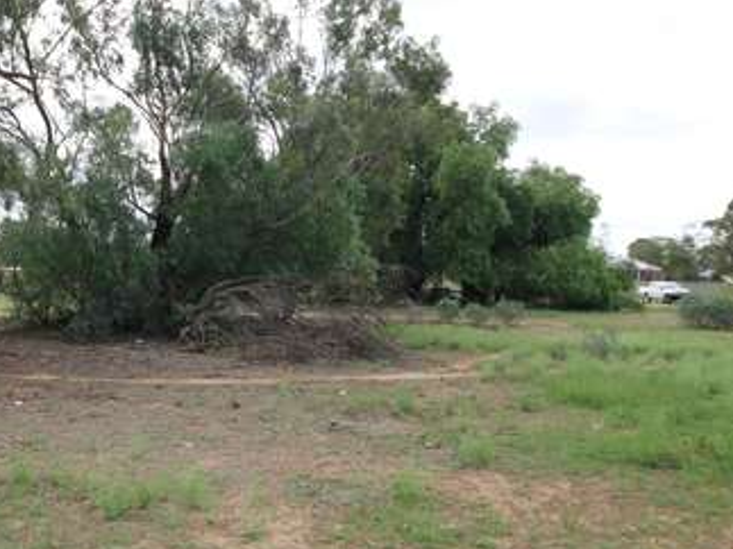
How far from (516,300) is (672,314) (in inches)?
249

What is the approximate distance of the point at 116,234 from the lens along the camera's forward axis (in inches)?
653

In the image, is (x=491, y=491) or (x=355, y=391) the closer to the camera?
(x=491, y=491)

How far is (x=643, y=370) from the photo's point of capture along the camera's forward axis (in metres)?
12.7

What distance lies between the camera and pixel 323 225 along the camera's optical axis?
18267mm

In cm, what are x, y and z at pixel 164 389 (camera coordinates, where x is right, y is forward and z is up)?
(-302, 1091, -171)

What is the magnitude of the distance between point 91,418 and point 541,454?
15.9 feet

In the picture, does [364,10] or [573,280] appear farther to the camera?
[573,280]

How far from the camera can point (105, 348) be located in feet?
51.1

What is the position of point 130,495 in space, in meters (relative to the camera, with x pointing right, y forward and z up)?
(-1.72, 5.28, -1.62)

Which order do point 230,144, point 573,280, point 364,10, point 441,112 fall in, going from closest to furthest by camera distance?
point 230,144
point 364,10
point 441,112
point 573,280

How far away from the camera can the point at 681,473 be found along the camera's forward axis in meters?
7.23

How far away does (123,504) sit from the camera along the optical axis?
516 cm

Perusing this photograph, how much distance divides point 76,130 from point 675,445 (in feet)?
44.8

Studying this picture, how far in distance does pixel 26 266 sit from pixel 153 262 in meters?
3.09

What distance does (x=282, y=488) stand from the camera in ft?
19.7

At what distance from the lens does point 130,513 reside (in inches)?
201

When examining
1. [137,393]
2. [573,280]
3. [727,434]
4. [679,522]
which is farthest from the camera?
[573,280]

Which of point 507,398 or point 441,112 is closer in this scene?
point 507,398

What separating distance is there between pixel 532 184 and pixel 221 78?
2231 cm

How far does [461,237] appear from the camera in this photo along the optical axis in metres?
34.0

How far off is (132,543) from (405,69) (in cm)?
1834

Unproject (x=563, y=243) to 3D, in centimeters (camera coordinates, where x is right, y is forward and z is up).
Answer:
(860, 3838, 142)
